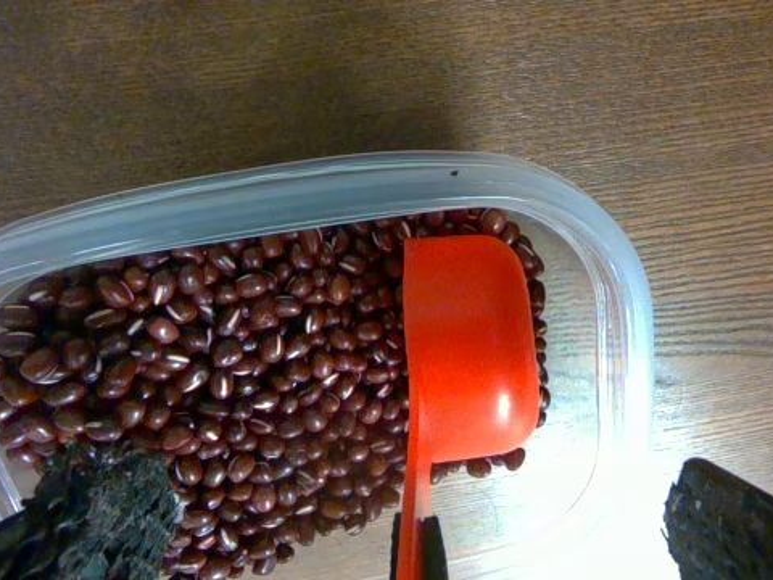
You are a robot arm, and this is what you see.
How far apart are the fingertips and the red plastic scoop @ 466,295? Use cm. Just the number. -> 4.6
